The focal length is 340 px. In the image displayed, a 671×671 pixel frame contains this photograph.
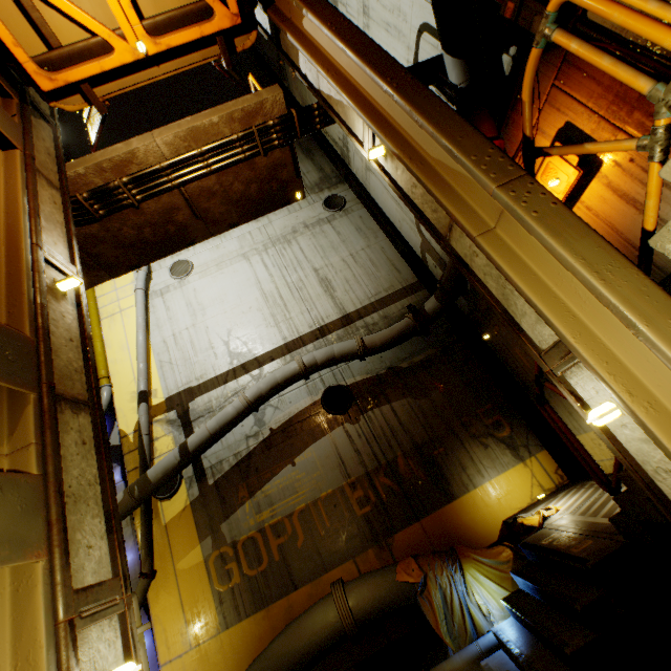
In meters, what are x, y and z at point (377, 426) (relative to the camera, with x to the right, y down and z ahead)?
(1.06, 2.27, 8.38)

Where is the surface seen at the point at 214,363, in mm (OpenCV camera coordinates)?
(-3457, 793, 9578)

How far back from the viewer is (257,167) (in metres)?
5.78

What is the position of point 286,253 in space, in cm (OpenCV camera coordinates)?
(-161, -272, 1108)

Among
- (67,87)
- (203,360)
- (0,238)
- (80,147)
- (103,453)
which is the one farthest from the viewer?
(80,147)

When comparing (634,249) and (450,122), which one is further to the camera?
(634,249)

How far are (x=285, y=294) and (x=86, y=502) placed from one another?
27.5 ft

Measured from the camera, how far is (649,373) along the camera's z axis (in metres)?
1.86

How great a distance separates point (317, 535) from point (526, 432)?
17.8 feet

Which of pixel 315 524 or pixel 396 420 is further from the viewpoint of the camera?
pixel 396 420

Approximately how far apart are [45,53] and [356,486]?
28.4 feet

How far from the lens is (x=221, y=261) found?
36.7 ft

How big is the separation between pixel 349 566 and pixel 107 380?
7.87m

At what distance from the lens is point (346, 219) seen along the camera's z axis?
11.5 m

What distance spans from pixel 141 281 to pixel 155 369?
289cm

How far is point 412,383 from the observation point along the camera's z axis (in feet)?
28.8

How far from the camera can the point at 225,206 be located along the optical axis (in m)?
6.12

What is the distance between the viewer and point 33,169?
3648 millimetres

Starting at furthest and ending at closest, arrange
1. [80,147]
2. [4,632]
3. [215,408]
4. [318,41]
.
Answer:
[80,147] > [215,408] > [318,41] > [4,632]

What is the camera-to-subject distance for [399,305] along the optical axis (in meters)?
9.82

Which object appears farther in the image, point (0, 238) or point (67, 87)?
point (67, 87)

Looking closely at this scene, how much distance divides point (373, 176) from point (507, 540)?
10119 mm

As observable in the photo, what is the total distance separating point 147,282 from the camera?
1110 centimetres
